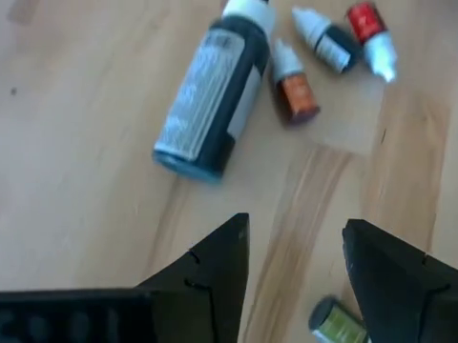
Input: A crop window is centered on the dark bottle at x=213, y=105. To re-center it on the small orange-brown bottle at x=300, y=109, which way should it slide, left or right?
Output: right
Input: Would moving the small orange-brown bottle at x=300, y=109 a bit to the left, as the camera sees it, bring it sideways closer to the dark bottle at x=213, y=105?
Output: yes
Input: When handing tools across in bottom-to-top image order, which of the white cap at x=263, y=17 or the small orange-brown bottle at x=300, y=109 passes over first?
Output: the small orange-brown bottle
